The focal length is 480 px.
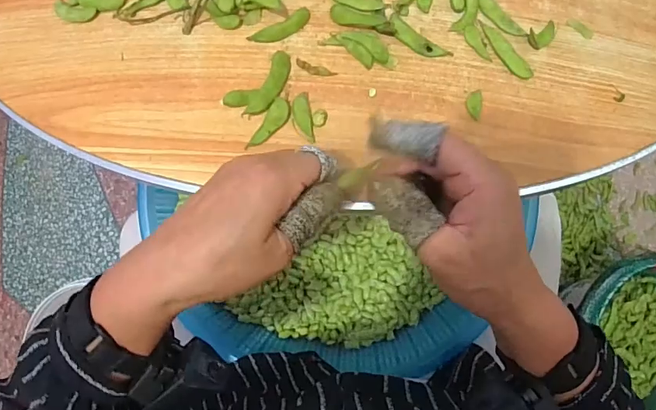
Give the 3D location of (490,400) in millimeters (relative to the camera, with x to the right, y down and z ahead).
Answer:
(93, 111, 244)

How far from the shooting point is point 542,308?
233 mm

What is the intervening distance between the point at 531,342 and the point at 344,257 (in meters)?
0.330

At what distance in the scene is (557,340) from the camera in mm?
240

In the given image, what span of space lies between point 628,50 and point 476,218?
247 mm

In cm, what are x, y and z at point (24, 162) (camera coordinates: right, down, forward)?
(-83.6, -12.4, 112.2)

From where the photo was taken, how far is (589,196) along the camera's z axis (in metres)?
1.037

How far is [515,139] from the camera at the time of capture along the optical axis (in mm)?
318

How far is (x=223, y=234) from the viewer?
22.3cm

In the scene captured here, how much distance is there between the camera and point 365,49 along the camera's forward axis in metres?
0.326

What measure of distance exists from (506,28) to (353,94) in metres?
0.131

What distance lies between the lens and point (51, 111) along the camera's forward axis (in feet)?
1.116

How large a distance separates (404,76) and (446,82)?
0.099ft

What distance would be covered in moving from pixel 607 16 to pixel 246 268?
13.96 inches

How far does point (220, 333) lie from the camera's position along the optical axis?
489mm

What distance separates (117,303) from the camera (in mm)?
226

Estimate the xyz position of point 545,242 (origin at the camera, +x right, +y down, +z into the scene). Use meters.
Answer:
(0.254, 0.043, 0.516)
